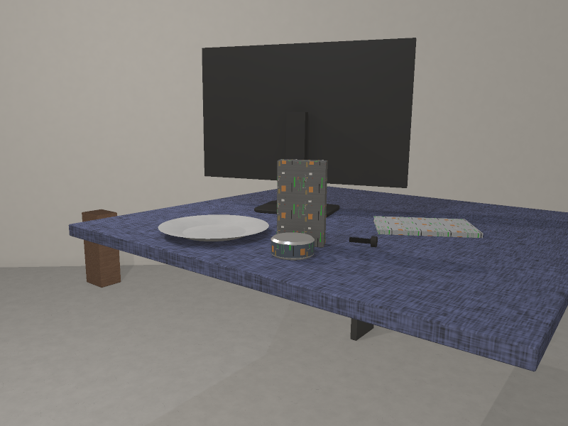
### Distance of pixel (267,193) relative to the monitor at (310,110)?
Approximately 45 cm.

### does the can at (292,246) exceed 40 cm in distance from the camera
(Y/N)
Y.

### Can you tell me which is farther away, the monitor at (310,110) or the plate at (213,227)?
The monitor.

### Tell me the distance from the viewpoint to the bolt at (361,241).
Approximately 100 cm.

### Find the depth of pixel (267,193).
Approximately 170 cm.

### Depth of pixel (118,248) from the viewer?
Approximately 106 cm.

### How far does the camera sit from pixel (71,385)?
Approximately 218 cm.

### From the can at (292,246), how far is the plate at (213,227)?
Approximately 31 cm.

